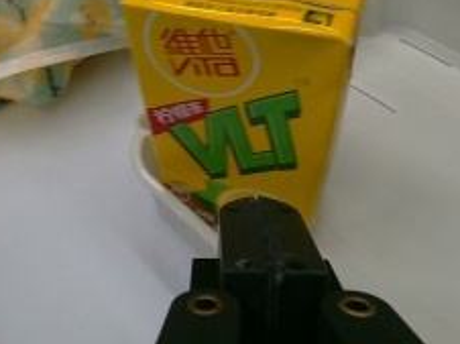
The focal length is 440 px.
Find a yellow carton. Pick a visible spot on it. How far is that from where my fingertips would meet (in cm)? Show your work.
Where the fingertips would meet: pixel (246, 225), depth: about 11.2 cm
Yellow carton: pixel (243, 21), depth: about 11.3 cm
Forward = object depth - fingertip depth = 11.3 - 11.2 = 0.1 cm
Right of the fingertips: about -0.1 cm
Down from the fingertips: about -5.2 cm
Total distance = sqrt(forward^2 + right^2 + down^2) = sqrt(0.1^2 + (-0.1)^2 + (-5.2)^2) = 5.2 cm
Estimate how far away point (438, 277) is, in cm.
18.8
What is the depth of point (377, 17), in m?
0.272
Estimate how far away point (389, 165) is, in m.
0.221
